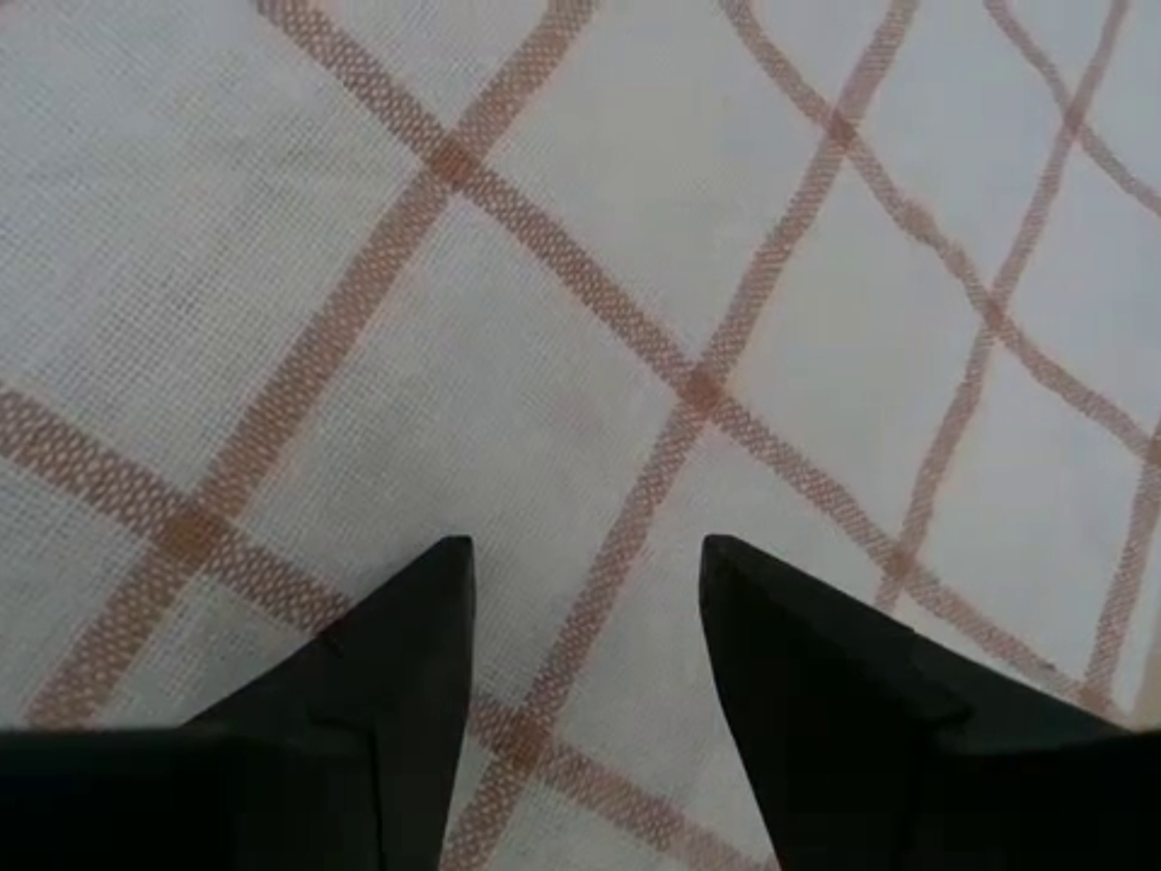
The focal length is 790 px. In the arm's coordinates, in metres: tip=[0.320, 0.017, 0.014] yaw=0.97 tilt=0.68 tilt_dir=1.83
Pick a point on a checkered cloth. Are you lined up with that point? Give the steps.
Checkered cloth: at (262, 291)
Where the gripper would land, going straight down: (533, 578)
Error right in the image ~ -0.044 m
Error up in the image ~ 0.040 m
Image right, in the arm's axes = (cos(yaw), sin(yaw)) = (cos(0.97), sin(0.97)) = (0.565, 0.825)
Image up, in the arm's axes = (-sin(yaw), cos(yaw)) = (-0.825, 0.565)
Move = error right * image right + error up * image up = -0.044 * (0.565, 0.825) + 0.040 * (-0.825, 0.565) = (-0.058, -0.014) m
Goal = tip + move = (0.320, 0.017) + (-0.058, -0.014) = (0.262, 0.003) m
Length of the move = sqrt((-0.058)**2 + (-0.014)**2) = 0.060 m
Lined up (within 0.02 m)? 0.060 >= 0.02, so no
